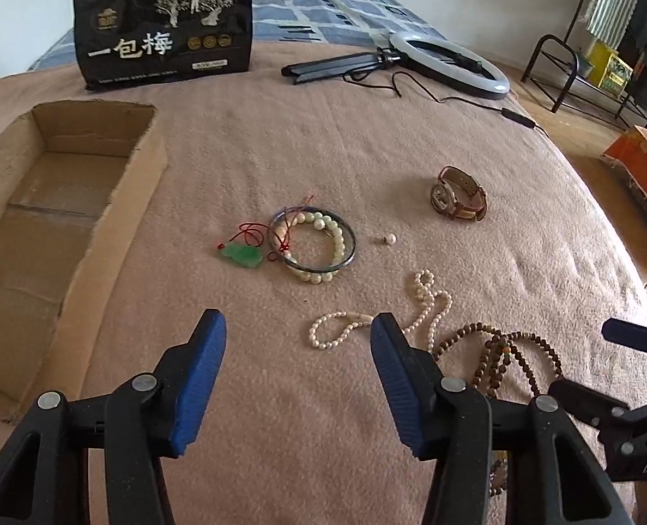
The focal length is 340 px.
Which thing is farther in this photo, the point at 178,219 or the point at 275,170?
the point at 275,170

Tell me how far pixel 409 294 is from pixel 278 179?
149 mm

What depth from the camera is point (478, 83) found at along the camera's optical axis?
0.454 m

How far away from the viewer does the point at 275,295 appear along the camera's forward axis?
22.9 cm

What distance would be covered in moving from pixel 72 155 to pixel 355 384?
33.2cm

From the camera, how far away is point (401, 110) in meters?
0.397

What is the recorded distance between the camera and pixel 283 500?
0.522 feet

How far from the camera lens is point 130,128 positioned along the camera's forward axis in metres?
0.243

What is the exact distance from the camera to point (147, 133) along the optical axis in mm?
206

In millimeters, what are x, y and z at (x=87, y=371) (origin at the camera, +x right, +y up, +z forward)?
(-151, -76, 172)

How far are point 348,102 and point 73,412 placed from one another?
413mm

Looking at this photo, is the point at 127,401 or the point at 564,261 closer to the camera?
the point at 127,401

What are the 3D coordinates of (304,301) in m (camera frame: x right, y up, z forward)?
(-0.013, -0.027, 0.230)

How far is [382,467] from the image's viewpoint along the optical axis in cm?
17.8

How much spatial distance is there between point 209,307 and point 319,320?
2.92 inches

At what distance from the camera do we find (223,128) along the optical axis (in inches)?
12.52

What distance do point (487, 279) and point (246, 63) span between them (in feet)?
1.286

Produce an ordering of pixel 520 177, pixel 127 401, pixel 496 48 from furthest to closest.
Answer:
1. pixel 496 48
2. pixel 520 177
3. pixel 127 401

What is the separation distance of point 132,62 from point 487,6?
1922 mm

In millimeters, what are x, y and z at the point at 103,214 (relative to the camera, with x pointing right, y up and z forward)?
(-129, 26, 166)

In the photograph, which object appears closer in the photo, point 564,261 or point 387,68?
point 564,261

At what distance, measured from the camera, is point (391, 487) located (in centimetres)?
17.2

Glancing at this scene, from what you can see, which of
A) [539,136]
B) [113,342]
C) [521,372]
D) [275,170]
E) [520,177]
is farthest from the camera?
[539,136]
